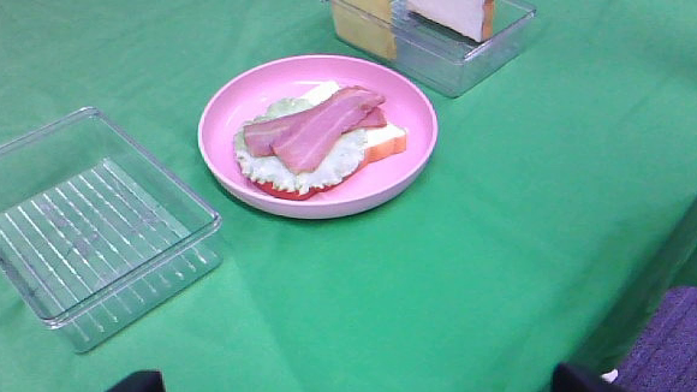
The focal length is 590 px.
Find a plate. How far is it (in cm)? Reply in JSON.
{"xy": [250, 93], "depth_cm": 57.4}
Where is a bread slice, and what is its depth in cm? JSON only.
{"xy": [466, 11], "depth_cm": 65.1}
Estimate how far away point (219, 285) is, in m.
0.448
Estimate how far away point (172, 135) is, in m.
0.564
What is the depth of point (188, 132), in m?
0.566
